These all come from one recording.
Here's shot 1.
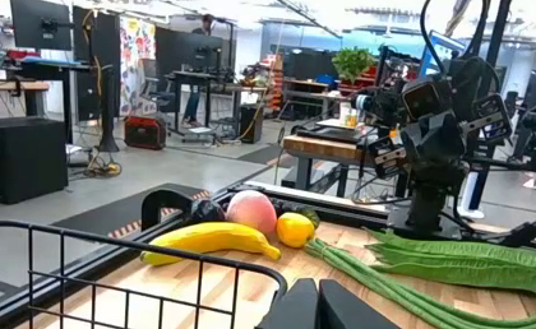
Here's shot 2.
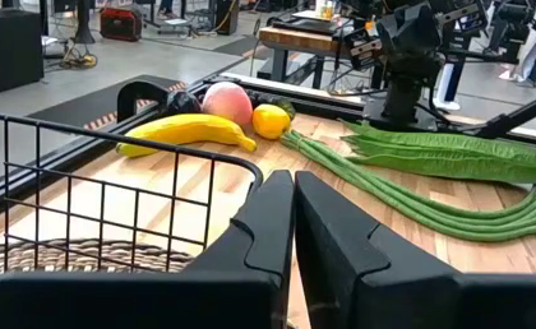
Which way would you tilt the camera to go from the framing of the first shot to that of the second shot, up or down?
down

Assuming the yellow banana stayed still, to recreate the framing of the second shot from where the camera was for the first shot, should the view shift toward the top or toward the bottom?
toward the bottom

